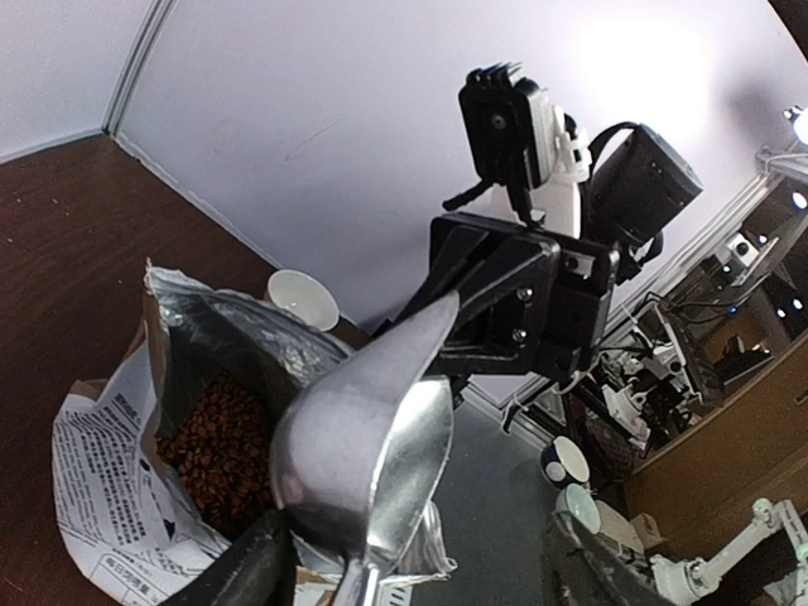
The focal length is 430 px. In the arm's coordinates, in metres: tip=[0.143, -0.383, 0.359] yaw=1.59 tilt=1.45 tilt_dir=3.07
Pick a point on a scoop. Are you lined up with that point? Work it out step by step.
Scoop: pixel (362, 441)
Spot straight below the gripper: (397, 548)
Offset right in the picture ≈ -0.026 m
Offset up in the picture ≈ 0.007 m
Picture right, in the arm's axes = (cos(yaw), sin(yaw)) = (cos(1.59), sin(1.59)) = (-0.019, 1.000)
Picture up, in the arm's axes = (-sin(yaw), cos(yaw)) = (-1.000, -0.019)
Move = offset right · picture right + offset up · picture up = -0.026 · (-0.019, 1.000) + 0.007 · (-1.000, -0.019) = (-0.007, -0.026) m
New position = tip + move = (0.143, -0.383) + (-0.007, -0.026) = (0.136, -0.409) m
Length of the move = √((-0.007)² + (-0.026)²) = 0.027 m
Lined up (within 0.02 m)? 0.027 ≥ 0.02, so no
